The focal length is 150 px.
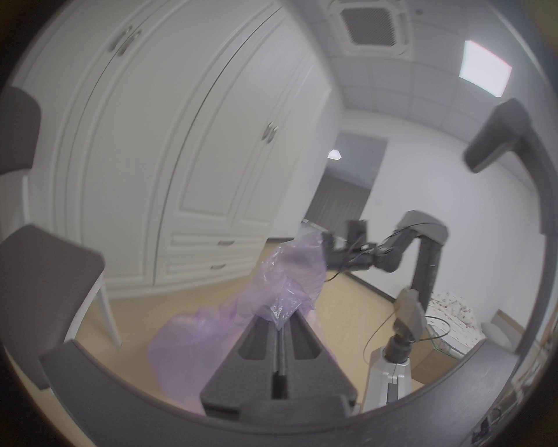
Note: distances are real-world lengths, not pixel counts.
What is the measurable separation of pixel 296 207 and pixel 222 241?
5.998 ft

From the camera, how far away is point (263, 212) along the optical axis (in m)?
1.06

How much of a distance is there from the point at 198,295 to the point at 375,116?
11.560ft

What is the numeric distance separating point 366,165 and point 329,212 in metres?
2.63

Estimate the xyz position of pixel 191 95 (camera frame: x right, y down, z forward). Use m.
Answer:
(-0.331, -0.484, 0.408)

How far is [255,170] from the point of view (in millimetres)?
830

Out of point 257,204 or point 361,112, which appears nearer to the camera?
point 257,204

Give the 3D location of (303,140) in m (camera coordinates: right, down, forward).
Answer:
(0.182, -0.617, 1.025)

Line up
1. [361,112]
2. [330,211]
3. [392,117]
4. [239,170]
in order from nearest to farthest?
[239,170]
[392,117]
[361,112]
[330,211]

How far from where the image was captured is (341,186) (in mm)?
6054

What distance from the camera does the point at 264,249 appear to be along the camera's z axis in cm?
200.2

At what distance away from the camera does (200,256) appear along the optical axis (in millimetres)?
791

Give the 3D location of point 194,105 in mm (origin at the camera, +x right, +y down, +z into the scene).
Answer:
(-324, -456, 440)

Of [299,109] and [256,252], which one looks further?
[256,252]

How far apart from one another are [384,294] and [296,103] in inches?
103.09

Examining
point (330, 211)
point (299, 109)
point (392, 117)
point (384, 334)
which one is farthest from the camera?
point (330, 211)

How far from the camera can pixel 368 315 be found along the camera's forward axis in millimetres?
1314

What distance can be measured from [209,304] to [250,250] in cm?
48.5

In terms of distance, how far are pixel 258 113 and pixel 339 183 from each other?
605.7 cm

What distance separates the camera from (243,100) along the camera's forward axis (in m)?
0.57

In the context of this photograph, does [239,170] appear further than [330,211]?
No

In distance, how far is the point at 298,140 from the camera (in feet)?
3.22

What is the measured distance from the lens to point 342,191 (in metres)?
6.16
